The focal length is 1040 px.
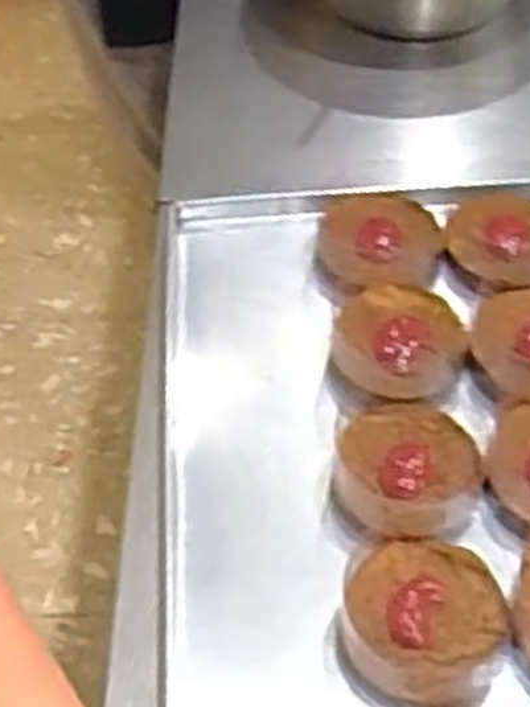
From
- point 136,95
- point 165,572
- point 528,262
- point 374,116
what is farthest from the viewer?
point 136,95

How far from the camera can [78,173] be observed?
6.025ft

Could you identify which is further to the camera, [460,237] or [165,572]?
[460,237]

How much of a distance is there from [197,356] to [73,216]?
1089mm

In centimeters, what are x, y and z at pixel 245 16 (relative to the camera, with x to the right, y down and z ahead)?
(-2.0, -33.0, 99.0)

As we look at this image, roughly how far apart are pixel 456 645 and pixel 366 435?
149mm

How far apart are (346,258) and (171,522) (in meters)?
0.232

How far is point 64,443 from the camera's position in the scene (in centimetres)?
155.5

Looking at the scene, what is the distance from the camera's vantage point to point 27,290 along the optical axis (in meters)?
1.693

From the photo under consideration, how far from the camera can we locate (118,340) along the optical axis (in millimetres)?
1637

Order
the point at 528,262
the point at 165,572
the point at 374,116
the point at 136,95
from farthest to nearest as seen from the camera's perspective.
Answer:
the point at 136,95
the point at 374,116
the point at 528,262
the point at 165,572

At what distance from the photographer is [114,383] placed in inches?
61.82

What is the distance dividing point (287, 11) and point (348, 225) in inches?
11.89

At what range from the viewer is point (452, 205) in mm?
808

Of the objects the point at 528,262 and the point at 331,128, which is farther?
the point at 331,128

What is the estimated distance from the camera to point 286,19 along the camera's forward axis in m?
0.990

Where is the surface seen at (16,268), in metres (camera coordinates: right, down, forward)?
(-0.407, -0.142, 1.733)

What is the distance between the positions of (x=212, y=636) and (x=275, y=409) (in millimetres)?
155

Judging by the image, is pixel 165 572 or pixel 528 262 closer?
pixel 165 572

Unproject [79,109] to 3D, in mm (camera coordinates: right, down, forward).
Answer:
(-345, -457, 1925)

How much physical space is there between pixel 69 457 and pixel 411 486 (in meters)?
0.967

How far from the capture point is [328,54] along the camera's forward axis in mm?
983

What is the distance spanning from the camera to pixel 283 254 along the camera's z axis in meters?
0.817
